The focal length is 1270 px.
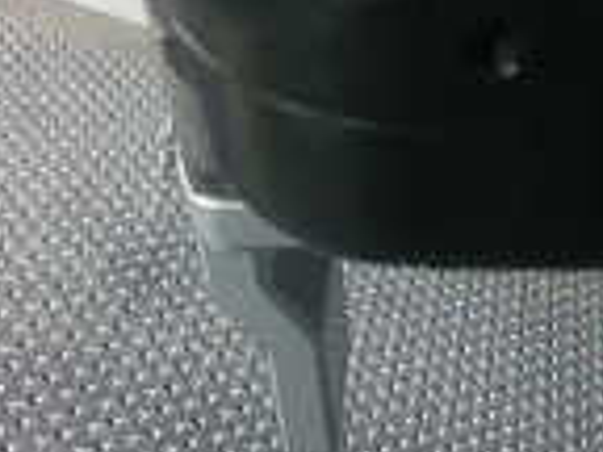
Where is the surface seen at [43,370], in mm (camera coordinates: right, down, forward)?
(-135, 77, 695)

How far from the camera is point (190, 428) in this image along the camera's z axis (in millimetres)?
681

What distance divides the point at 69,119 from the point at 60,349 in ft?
0.83

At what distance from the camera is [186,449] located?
0.67 metres

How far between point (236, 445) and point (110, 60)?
1.392 feet

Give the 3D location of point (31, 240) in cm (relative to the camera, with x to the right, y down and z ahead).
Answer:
(-15.9, 1.0, 79.1)

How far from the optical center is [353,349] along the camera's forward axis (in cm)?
77.5

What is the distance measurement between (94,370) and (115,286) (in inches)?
3.18

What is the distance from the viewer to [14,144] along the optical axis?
2.879ft

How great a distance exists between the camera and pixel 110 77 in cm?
99.0

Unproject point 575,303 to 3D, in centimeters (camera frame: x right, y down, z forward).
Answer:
(19.3, 5.4, 88.5)

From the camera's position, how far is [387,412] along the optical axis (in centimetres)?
73.1

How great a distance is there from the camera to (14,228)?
798 mm

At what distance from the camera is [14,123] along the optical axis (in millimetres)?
898

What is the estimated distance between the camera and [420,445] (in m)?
0.71
